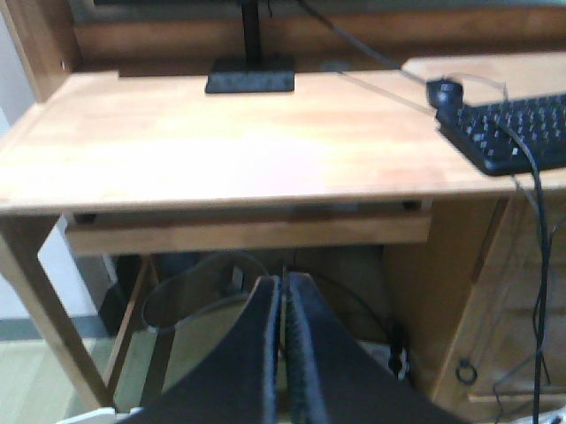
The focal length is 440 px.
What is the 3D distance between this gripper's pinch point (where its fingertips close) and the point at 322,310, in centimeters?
2.7

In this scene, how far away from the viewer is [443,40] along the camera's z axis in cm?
98.6

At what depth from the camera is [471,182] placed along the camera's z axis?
0.606 m

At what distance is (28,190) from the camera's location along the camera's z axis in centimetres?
59.9

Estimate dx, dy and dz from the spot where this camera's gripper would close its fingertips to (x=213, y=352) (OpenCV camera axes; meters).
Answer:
(-0.013, -0.002, -0.041)

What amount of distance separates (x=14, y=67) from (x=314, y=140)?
582 mm

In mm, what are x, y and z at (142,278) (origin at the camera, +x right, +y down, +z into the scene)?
(-425, 242, 1311)

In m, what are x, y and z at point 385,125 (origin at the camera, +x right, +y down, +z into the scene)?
(0.167, -0.121, 0.729)

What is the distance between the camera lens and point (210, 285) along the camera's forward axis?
4.702ft

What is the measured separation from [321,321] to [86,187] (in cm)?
58.5

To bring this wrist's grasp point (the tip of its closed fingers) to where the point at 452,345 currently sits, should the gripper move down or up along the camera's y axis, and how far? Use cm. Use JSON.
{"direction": "down", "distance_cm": 26.1}

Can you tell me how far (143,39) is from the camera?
3.129 feet

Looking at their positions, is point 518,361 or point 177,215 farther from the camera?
point 518,361

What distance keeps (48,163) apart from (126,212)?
14.0 centimetres

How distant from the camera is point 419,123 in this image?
732 millimetres

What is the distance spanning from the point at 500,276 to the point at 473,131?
0.855ft

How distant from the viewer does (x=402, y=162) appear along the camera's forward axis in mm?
643

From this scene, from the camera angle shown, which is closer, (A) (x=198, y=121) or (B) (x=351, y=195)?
(B) (x=351, y=195)

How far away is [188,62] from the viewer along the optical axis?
0.959 metres

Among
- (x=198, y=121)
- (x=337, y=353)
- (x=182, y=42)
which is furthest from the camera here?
(x=182, y=42)

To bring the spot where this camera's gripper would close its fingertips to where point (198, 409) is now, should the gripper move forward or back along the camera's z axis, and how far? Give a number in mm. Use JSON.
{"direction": "back", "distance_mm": 60}

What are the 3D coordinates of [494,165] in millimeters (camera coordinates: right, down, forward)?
(286, -44, 601)

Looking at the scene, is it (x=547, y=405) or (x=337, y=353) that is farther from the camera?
(x=547, y=405)

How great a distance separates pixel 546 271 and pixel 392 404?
1.896ft

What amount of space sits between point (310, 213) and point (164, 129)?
0.944ft

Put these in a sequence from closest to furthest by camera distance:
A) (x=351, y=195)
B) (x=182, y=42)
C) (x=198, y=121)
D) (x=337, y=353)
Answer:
(x=337, y=353) → (x=351, y=195) → (x=198, y=121) → (x=182, y=42)

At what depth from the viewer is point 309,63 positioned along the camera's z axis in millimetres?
941
